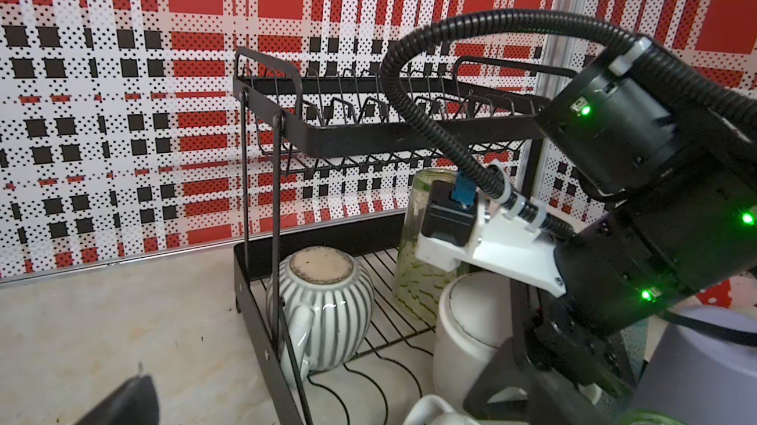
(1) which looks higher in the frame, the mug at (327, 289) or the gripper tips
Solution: The mug at (327, 289)
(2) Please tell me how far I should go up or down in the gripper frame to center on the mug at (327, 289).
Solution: 5.6in down
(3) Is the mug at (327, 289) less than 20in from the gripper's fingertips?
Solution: Yes
